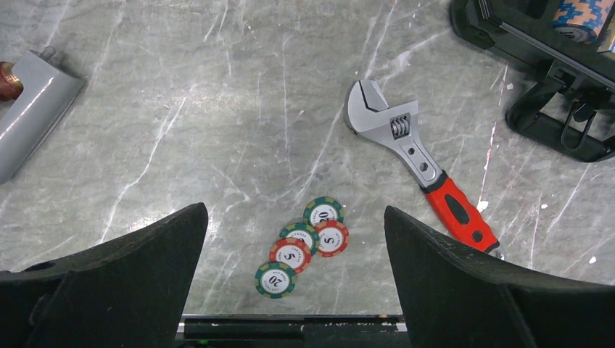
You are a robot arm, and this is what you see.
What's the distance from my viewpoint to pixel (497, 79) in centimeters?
31.2
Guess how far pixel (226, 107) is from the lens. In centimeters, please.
27.3
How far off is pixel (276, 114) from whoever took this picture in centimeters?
28.1
